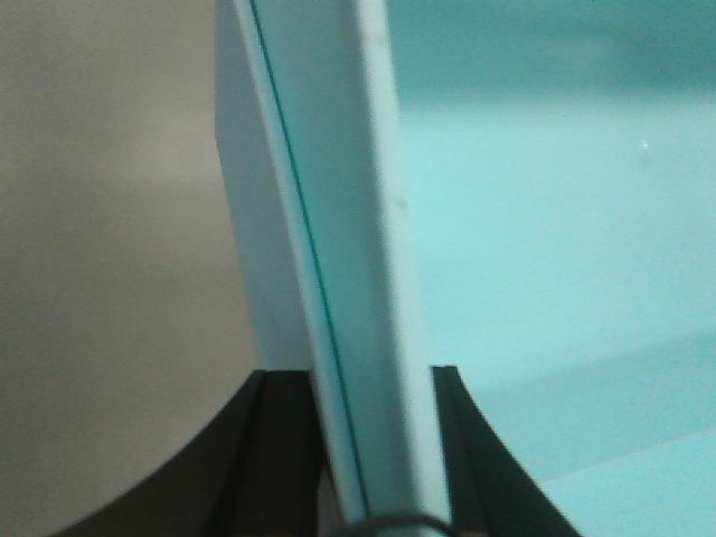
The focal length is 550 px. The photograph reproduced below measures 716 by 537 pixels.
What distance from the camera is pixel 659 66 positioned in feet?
0.788

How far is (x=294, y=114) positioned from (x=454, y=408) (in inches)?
2.26

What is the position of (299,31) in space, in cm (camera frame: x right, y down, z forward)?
(-0.8, -3.5, 9.2)

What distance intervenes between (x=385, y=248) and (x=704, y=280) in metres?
0.229

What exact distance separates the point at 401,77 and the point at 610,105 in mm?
91

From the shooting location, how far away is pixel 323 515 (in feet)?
0.301

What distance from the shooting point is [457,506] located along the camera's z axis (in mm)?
68

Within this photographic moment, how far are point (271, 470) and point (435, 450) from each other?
23mm

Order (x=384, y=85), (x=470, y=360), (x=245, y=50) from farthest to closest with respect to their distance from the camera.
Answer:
(x=470, y=360), (x=245, y=50), (x=384, y=85)

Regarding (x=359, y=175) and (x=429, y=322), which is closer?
(x=359, y=175)

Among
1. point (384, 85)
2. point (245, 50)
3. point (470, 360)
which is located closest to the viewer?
point (384, 85)

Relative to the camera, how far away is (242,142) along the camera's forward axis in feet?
0.499

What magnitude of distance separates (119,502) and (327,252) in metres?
0.046

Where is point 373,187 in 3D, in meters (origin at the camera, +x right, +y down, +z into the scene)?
(0.004, -0.008, 0.075)

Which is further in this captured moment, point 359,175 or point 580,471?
point 580,471

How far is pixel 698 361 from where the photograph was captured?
242mm

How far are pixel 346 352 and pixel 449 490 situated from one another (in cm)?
2.5

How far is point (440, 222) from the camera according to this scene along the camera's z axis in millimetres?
195

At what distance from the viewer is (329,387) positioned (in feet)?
0.289

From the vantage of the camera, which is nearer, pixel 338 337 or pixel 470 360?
pixel 338 337

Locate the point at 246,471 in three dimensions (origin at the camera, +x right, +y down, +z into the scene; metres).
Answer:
(-0.014, 0.032, 0.077)

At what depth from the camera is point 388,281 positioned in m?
0.074

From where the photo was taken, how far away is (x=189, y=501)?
6.7cm
